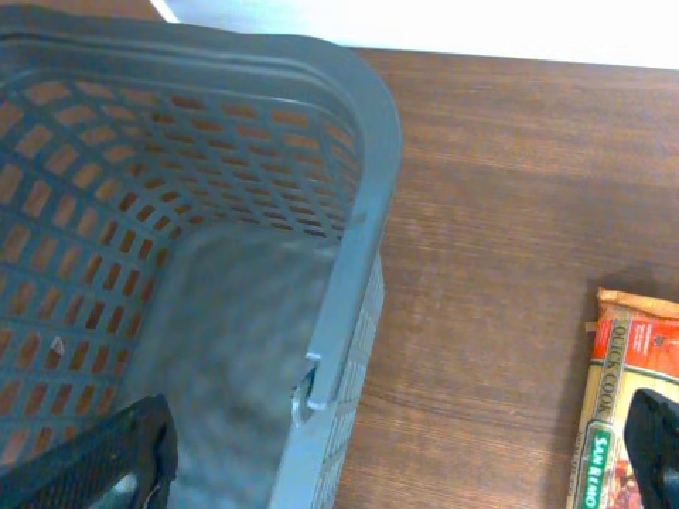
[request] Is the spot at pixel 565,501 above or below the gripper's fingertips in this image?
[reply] below
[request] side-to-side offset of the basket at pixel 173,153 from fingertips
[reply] left: 18.5cm
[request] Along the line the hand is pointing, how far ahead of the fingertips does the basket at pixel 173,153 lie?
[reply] approximately 29.5cm
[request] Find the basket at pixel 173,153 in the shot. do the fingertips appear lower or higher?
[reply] lower
